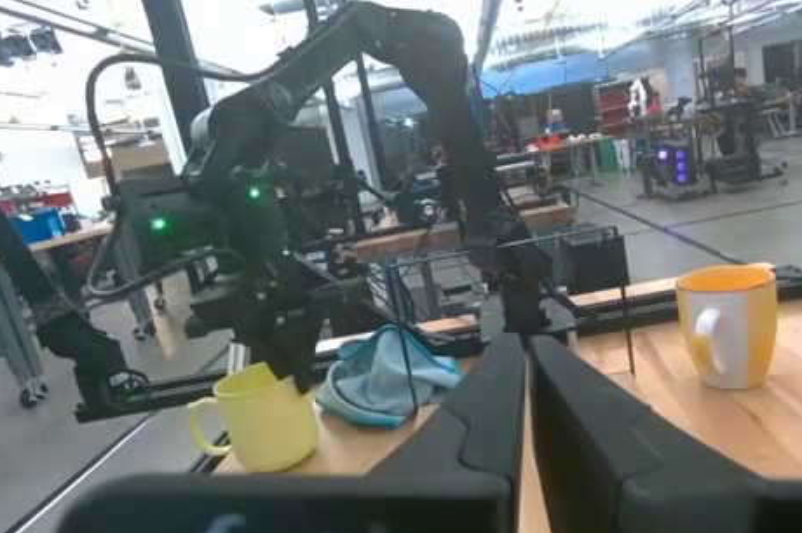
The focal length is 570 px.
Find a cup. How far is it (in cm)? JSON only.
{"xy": [726, 293], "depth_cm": 51.0}
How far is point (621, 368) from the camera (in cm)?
63.4
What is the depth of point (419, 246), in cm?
179.7
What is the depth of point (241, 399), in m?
0.543
